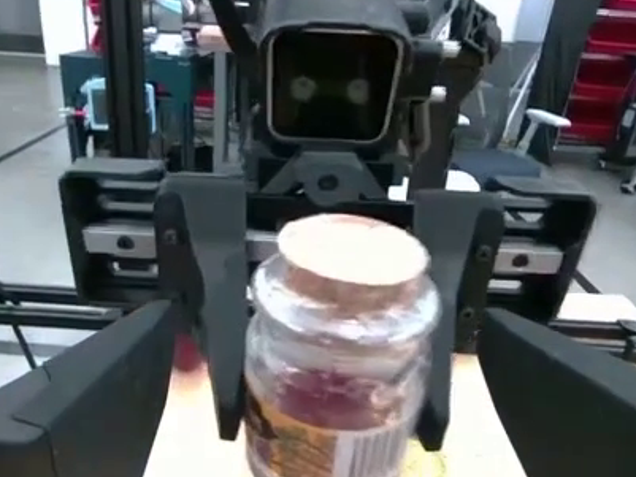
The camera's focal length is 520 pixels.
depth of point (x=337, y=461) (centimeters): 10.6
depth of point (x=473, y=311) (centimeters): 18.2
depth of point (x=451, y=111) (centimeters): 51.7
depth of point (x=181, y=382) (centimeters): 60.1
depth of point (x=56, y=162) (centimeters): 347.2
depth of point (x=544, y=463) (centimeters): 8.8
